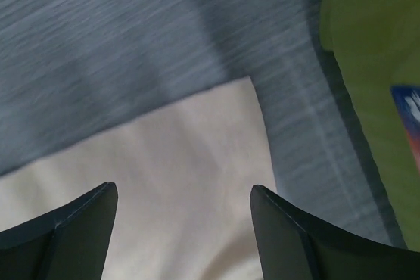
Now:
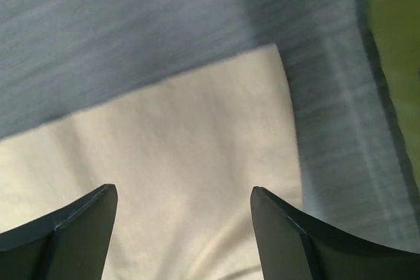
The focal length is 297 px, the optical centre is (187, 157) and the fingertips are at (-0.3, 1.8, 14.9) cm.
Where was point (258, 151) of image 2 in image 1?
[238, 180]
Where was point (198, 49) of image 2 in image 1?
[165, 80]
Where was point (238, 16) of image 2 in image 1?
[202, 42]
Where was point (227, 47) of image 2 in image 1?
[196, 75]
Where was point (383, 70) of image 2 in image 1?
[345, 84]
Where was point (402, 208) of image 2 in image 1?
[367, 206]
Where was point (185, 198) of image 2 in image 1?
[168, 238]
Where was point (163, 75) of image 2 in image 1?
[132, 115]
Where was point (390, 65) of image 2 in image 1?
[356, 80]
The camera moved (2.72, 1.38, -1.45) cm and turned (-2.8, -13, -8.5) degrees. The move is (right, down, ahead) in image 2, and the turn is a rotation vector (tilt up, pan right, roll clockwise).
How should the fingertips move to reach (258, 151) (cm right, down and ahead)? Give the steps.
In image 1: (238, 180)
Lens distortion: small
With the camera's turn undone = (238, 180) rotated by (2.8, 13, 8.5) degrees = (308, 179)
Parallax in x = 308 - 258 = 50 px
Pixels from centre = 308 - 187 = 121 px
Depth = (focal length · move right - pixels from centre · move ahead) / parallax = (297 · 2.72 - 121 · (-1.45)) / 50 = (807.84 - (-175.45)) / 50 = 983.29 / 50 = 19.7 cm
Right of the camera = (x - centre x) · depth / focal length = (258 - 187) · 19.7 / 297 = 4.7 cm
Down from the camera = (y - centre y) · depth / focal length = (151 - 157) · 19.7 / 297 = -0.4 cm
From the fingertips = (right, down, depth) - fingertips = (4.7, -0.4, 19.7) - (-0.3, 1.8, 14.9) = (5.0, -2.2, 4.8) cm
Between the fingers? no
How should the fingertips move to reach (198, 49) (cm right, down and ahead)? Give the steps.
In image 1: (165, 80)
Lens distortion: small
With the camera's turn undone = (165, 80) rotated by (2.8, 13, 8.5) degrees = (246, 66)
Parallax in x = 246 - 198 = 48 px
Pixels from centre = 246 - 187 = 59 px
Depth = (focal length · move right - pixels from centre · move ahead) / parallax = (297 · 2.72 - 59 · (-1.45)) / 48 = (807.84 - (-85.55)) / 48 = 893.39 / 48 = 18.6 cm
Right of the camera = (x - centre x) · depth / focal length = (198 - 187) · 18.6 / 297 = 0.7 cm
Down from the camera = (y - centre y) · depth / focal length = (49 - 157) · 18.6 / 297 = -6.8 cm
From the fingertips = (right, down, depth) - fingertips = (0.7, -6.8, 18.6) - (-0.3, 1.8, 14.9) = (1.0, -8.6, 3.7) cm
Between the fingers? no
